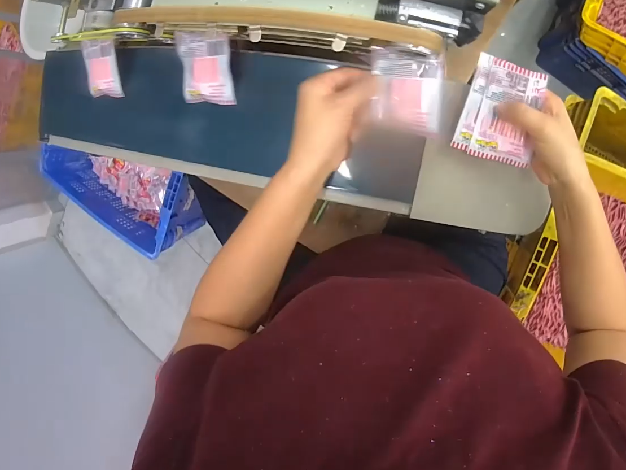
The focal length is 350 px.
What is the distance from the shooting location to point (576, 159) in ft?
0.775

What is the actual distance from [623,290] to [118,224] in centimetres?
112.1

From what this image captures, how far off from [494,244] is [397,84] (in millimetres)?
316

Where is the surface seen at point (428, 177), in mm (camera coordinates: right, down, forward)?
(123, -61, 352)

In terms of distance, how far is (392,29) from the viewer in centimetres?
23.6

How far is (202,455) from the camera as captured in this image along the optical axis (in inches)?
6.86

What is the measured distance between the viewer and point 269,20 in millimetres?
251

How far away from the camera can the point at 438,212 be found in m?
0.364

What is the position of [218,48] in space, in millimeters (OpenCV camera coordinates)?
(-109, -189, 320)

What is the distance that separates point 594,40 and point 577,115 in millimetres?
220

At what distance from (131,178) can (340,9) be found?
945 mm

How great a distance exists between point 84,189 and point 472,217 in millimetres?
1117

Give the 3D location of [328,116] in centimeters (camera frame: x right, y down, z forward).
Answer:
(1.2, -10.3, 29.0)

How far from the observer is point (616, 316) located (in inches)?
9.79

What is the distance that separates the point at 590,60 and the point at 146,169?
4.311 ft

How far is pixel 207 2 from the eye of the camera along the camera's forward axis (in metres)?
0.257

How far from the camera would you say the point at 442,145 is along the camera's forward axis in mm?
335

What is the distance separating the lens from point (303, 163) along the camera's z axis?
295mm
